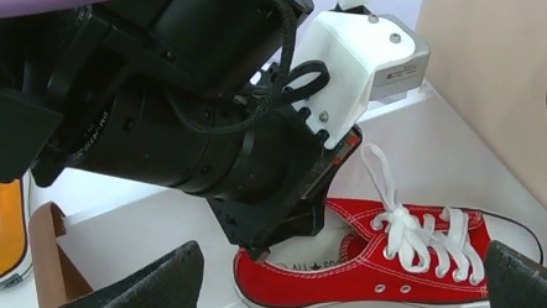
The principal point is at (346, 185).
From the gripper's fingertips, what is the position of the shoe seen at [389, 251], in centimetres? Axes: x right, y down, z forward.
Answer:
3.1, 2.4, 18.1
